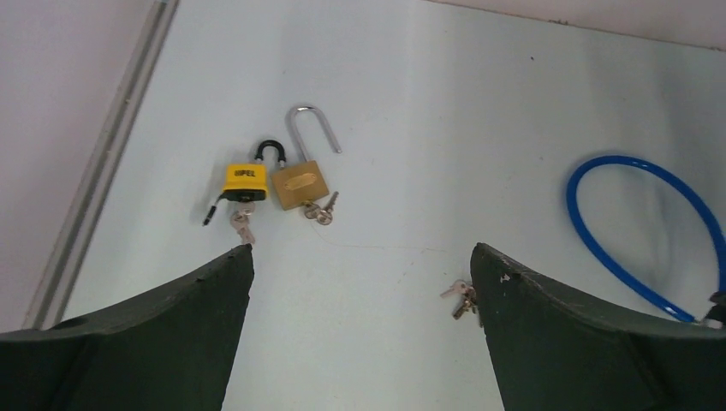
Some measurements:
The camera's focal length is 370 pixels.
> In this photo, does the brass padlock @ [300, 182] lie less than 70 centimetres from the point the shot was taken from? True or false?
True
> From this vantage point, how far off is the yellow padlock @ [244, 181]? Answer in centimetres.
40.8 centimetres
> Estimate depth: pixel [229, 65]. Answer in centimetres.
48.9 centimetres
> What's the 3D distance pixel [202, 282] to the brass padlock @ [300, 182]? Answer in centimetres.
33.1 centimetres
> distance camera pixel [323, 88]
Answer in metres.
0.492 metres
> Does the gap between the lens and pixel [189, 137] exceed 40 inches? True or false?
False
